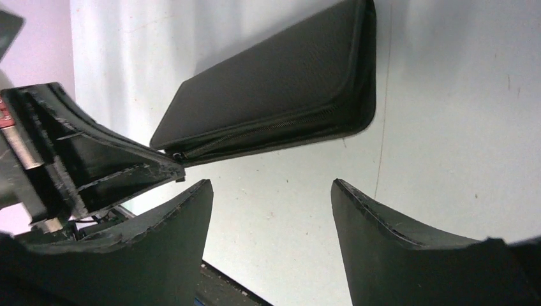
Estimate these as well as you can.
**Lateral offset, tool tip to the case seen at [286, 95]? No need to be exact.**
9 mm right

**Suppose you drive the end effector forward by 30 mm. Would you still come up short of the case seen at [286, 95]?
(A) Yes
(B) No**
(A) Yes

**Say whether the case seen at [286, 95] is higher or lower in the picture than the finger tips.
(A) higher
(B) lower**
(A) higher

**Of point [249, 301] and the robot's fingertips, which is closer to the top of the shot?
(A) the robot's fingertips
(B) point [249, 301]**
(A) the robot's fingertips

